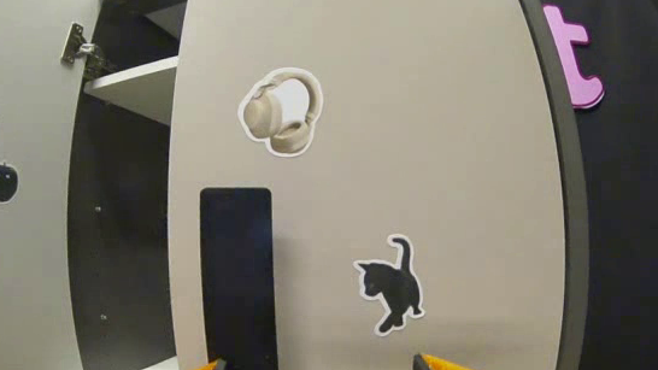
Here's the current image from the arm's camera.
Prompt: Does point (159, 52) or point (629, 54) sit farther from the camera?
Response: point (629, 54)

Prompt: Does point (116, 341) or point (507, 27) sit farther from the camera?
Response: point (116, 341)

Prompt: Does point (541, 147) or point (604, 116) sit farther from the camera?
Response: point (604, 116)

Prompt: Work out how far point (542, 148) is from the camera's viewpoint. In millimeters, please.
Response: 212

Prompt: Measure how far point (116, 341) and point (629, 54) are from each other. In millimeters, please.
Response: 1150

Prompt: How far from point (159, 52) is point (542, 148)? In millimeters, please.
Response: 560

